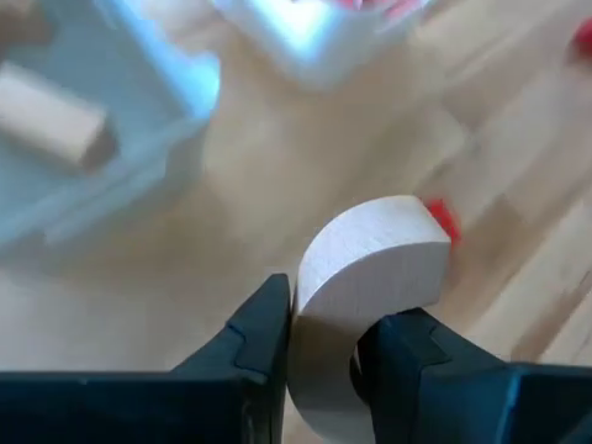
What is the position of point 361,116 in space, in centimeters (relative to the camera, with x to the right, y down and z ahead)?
(4.7, -7.5, 28.5)

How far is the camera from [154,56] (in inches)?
8.59

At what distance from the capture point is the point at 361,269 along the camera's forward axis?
0.079 meters

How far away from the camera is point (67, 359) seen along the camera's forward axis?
0.199 m

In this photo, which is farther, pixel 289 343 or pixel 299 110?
pixel 299 110

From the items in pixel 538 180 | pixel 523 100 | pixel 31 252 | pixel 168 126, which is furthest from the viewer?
pixel 523 100

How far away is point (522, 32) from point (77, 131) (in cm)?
36.1

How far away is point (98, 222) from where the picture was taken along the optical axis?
8.74 inches

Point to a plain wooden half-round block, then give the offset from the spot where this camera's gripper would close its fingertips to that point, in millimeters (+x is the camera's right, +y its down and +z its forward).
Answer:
(364,290), offset (6, -6, -29)

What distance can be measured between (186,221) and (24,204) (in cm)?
8.9

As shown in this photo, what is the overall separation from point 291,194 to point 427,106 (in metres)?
0.130

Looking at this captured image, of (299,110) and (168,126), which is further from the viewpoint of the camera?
(299,110)

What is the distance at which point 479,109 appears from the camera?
310mm

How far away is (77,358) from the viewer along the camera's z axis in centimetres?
20.0

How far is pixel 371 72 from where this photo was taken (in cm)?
29.9

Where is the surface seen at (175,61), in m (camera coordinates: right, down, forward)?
(-0.061, -0.081, 0.199)

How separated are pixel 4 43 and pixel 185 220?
0.149 metres

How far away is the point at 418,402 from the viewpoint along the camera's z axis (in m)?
0.066
